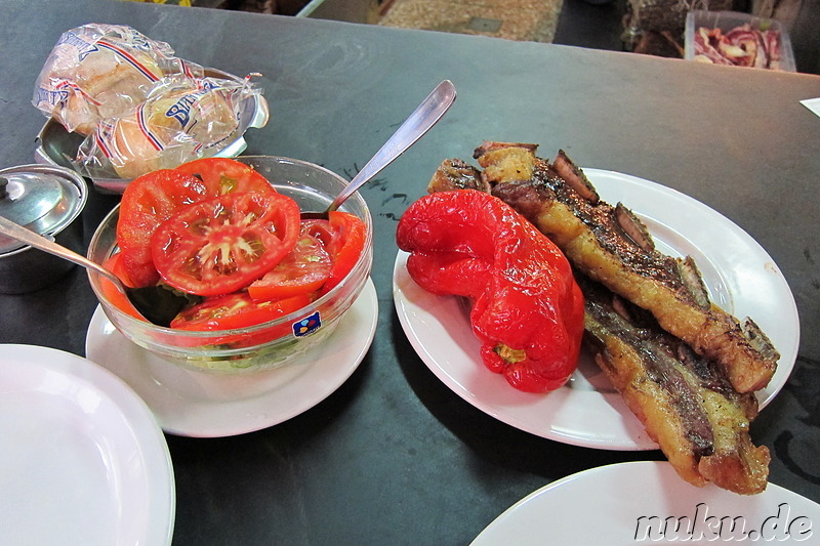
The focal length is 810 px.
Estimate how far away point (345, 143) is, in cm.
71.7
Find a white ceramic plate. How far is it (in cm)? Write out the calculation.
Location: (587, 384)
Opposite edges: (440, 378), (775, 264)
Size in pixels = sqrt((775 - 440)**2 + (378 - 264)**2) = 354 px
True size ~ 22.3 cm
Depth = focal length * true size / size in pixels = 810 * 22.3 / 354 = 51.0 cm
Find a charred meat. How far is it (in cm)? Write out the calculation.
Location: (627, 258)
Opposite edges: (490, 148), (771, 377)
Size in pixels = sqrt((771 - 490)**2 + (377 - 148)**2) = 362 px
True size ~ 23.2 cm
Depth = focal length * true size / size in pixels = 810 * 23.2 / 362 = 51.9 cm
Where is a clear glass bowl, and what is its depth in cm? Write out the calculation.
Location: (264, 334)
Opposite edges: (146, 348), (371, 219)
Size in pixels = sqrt((371 - 146)**2 + (348 - 219)**2) = 259 px
True size ~ 14.7 cm
Depth = focal length * true size / size in pixels = 810 * 14.7 / 259 = 46.0 cm
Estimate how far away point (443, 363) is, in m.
0.481
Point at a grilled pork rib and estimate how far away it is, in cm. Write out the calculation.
Location: (637, 333)
Opposite edges: (498, 142), (766, 480)
Size in pixels = sqrt((766 - 498)**2 + (480 - 142)**2) = 431 px
True size ~ 25.8 cm
Depth = focal length * true size / size in pixels = 810 * 25.8 / 431 = 48.5 cm
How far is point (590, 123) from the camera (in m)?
0.740
